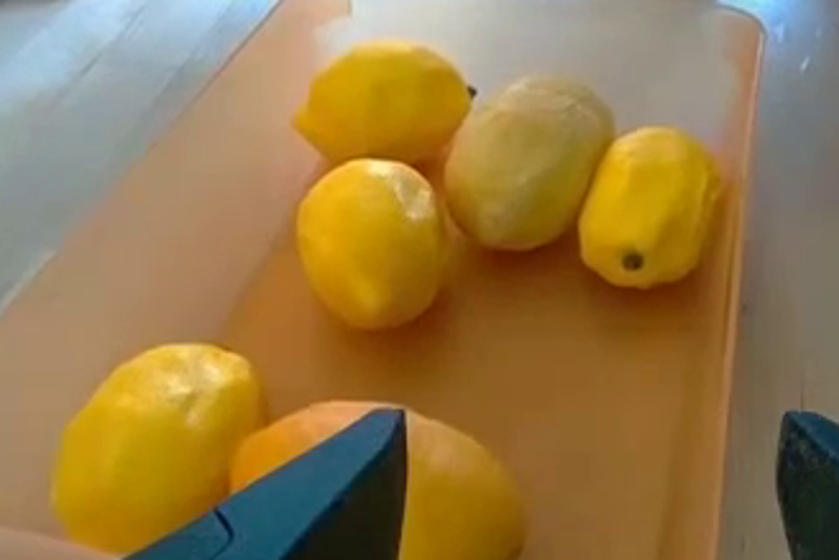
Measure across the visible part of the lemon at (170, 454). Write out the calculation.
Actual size ≈ 4.1 cm
Endpoints: (81, 410), (225, 482)
Size in the image = √((225 - 81)² + (482 - 410)²) = 161 px
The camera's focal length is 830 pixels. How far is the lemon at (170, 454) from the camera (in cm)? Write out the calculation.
Depth = focal length × actual size / size in the image = 830 × 4.1 / 161 = 21.1 cm
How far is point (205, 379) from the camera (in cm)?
21.7
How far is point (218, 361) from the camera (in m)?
0.225
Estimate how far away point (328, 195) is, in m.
0.276
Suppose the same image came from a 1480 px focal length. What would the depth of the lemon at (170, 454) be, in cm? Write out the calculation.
Depth = focal length × actual size / size in the image = 1480 × 4.1 / 161 = 37.7 cm
